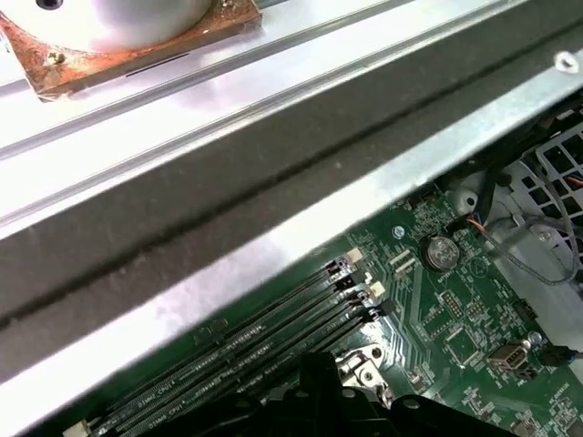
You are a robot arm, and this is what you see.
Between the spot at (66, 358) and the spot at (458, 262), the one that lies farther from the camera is the spot at (458, 262).
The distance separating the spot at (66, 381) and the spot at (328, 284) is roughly 164 mm.
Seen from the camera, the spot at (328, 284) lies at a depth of 194 mm.
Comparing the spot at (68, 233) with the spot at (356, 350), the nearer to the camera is the spot at (68, 233).
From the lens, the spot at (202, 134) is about 233 mm away.
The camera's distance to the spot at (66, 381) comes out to 36 mm.
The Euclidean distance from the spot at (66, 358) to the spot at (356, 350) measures 169 mm.
